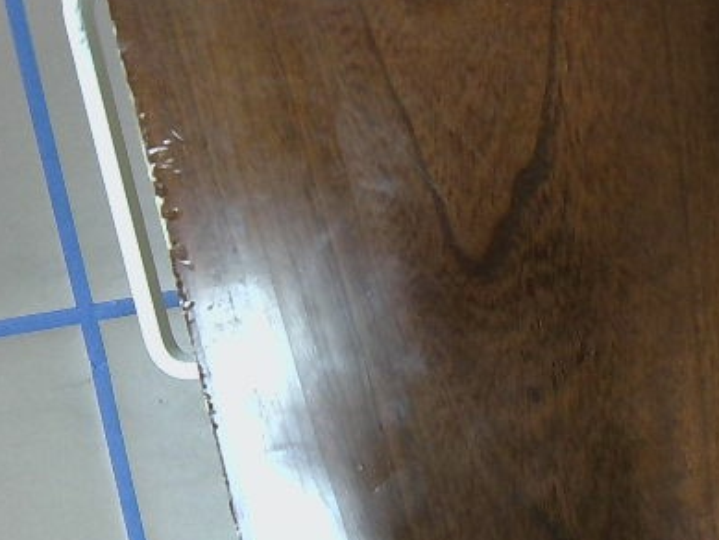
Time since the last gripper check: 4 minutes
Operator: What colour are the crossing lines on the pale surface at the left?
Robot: The crossing lines are blue.
Operator: camera to point (132, 503) distance pls
Measure in mm. Roughly is fine. Leave out the unit.
Robot: 524
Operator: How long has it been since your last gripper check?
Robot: It has been 4 minutes since my last gripper check.
Operator: What depth would a depth sensor at the camera report for the handle @ (119, 172), in mm? Roughly is fine. Leave out the unit.
Robot: 350
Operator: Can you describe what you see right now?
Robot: I see a dark, glossy wood-grain surface with a rough, chipped left edge, next to a white curved bar and a pale surface marked with blue lines.
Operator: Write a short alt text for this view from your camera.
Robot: A shiny brown wood-grain panel with a chipped edge beside a pale surface with blue lines.
